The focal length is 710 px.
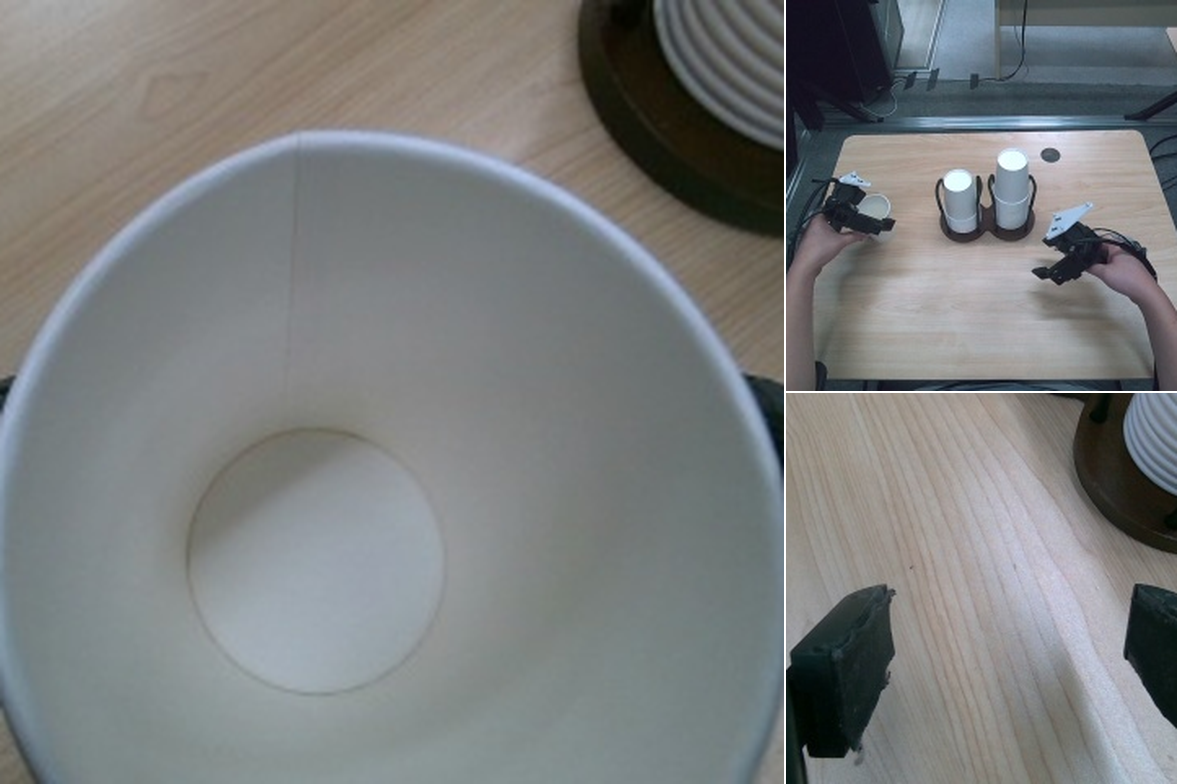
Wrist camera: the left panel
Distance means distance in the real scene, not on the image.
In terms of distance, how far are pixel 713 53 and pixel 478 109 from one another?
54mm

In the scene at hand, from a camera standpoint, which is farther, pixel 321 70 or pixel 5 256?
pixel 321 70

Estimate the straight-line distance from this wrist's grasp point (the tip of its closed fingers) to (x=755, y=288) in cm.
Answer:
12.3

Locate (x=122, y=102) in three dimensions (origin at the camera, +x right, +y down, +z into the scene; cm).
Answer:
(-6.8, -7.3, 17.2)

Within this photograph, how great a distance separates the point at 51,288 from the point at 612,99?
14.8 cm

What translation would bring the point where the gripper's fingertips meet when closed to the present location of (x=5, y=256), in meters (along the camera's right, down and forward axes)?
(-0.086, -0.034, 0.044)

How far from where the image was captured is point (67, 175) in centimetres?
16.4

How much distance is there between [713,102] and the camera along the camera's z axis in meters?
0.181

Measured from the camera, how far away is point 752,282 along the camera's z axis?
0.617ft

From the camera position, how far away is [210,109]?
17.6 centimetres

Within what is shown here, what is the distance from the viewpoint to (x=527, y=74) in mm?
196

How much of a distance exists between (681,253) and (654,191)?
0.059ft

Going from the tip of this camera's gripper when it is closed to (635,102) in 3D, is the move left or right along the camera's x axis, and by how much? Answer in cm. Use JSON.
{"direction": "right", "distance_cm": 6.4}

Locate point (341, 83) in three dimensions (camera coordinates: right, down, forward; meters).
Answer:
(-0.014, -0.081, 0.185)

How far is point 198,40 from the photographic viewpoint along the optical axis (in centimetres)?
18.1

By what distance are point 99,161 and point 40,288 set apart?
3.6 cm

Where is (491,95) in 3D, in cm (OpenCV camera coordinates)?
(2.6, -7.8, 19.1)

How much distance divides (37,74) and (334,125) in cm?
7.7

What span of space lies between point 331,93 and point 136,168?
54 mm

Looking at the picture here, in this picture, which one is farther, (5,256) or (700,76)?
(700,76)

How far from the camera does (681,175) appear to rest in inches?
7.26

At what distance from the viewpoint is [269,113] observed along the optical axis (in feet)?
0.586

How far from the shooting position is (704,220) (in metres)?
0.191
